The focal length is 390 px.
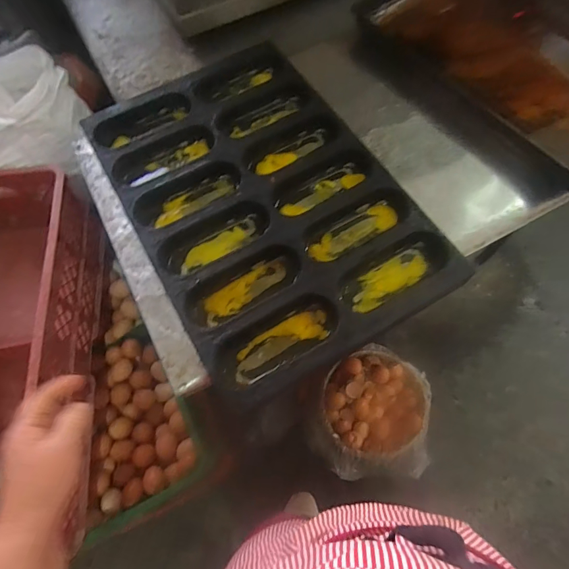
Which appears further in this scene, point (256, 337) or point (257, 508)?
point (257, 508)

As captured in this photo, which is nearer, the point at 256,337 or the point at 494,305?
the point at 256,337

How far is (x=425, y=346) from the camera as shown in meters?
1.330

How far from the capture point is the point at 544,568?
1.092 metres

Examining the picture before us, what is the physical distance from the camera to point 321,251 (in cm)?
62.8

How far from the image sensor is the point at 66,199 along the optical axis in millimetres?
727

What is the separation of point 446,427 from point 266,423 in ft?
1.989

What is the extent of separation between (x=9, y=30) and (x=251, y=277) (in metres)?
1.082

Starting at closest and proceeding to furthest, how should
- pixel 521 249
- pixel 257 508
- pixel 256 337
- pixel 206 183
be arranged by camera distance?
pixel 256 337 < pixel 206 183 < pixel 257 508 < pixel 521 249

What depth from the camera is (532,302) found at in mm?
1338

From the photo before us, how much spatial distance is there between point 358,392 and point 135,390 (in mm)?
534

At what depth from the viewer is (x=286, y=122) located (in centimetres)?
72.0

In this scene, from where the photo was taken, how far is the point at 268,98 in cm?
76.6

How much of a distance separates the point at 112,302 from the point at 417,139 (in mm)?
728

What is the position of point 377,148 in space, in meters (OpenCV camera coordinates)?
(0.173, -0.253, 0.723)

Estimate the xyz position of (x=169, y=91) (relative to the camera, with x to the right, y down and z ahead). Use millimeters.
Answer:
(-216, -364, 732)

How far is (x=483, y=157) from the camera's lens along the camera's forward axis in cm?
75.7

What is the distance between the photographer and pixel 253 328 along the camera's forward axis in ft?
1.816

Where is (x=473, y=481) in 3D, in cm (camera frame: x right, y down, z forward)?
(58.1, 60.3, 119.4)

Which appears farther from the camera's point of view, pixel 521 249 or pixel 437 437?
pixel 521 249

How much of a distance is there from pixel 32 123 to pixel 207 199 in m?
0.378

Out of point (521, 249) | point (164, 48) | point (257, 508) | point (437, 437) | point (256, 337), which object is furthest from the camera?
point (521, 249)

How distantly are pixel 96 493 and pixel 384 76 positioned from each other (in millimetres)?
968
